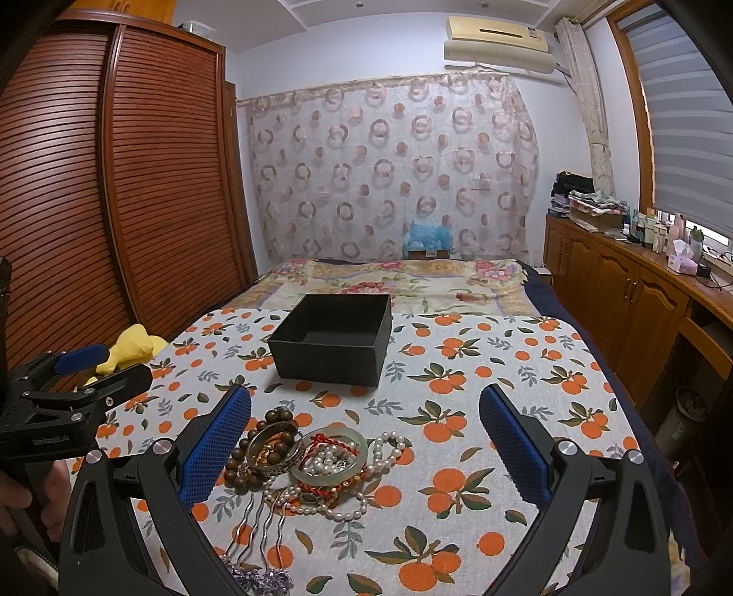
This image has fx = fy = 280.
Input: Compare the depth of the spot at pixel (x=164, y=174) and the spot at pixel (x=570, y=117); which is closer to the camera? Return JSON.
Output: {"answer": "spot at pixel (x=164, y=174)"}
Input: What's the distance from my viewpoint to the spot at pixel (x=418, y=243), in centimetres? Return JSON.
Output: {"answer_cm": 208.3}
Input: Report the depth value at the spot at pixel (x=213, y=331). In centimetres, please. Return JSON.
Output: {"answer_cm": 46.1}
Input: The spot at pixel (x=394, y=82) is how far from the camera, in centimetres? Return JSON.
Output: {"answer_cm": 162.2}
